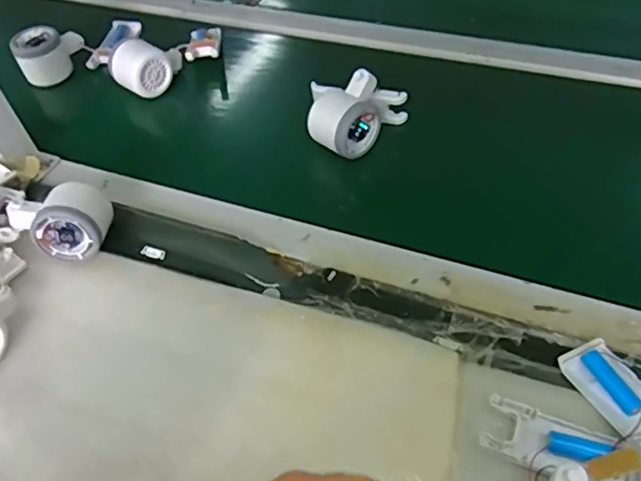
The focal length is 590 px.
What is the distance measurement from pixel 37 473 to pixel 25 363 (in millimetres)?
92

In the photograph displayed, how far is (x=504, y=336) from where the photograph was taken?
1.495ft

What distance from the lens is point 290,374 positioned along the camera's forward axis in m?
0.436

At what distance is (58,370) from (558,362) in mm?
382

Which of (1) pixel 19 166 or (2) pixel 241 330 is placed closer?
(2) pixel 241 330

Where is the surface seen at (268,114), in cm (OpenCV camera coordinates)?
(-6.6, -16.2, 75.6)

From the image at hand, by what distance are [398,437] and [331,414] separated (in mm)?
50

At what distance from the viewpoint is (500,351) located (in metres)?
0.448

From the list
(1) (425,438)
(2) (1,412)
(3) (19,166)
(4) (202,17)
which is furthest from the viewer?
(4) (202,17)

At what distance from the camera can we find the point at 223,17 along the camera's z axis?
811 millimetres

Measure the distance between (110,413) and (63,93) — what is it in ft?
1.663

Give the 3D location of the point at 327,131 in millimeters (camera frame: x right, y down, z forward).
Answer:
(7, -108, 582)

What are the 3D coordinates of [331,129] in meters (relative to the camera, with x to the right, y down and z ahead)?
(0.011, -0.110, 0.580)

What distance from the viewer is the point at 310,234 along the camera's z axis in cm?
54.1

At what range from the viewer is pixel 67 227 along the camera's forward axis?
0.511 meters

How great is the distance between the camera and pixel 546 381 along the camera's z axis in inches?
16.73

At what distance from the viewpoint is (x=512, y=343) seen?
0.452 metres

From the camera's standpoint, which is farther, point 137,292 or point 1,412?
point 137,292

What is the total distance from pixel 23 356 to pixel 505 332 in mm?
385

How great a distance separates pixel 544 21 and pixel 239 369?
0.688 metres

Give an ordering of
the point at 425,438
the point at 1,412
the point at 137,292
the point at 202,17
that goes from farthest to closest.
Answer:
the point at 202,17 > the point at 137,292 > the point at 1,412 > the point at 425,438

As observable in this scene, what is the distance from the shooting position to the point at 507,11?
2.835ft
